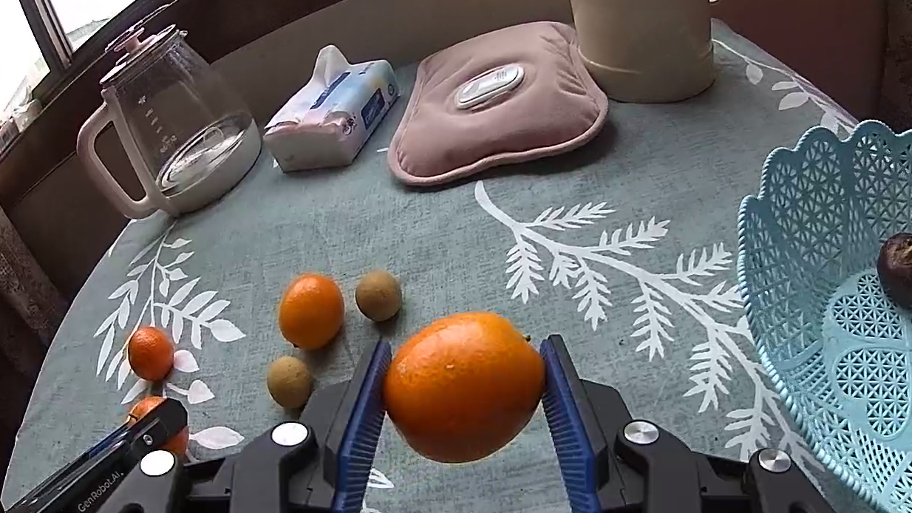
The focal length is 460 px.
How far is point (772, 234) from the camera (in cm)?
17.0
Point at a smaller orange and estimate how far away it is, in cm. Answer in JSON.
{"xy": [308, 312], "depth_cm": 23.8}
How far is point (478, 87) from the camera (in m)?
0.347
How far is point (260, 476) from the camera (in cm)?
6.4
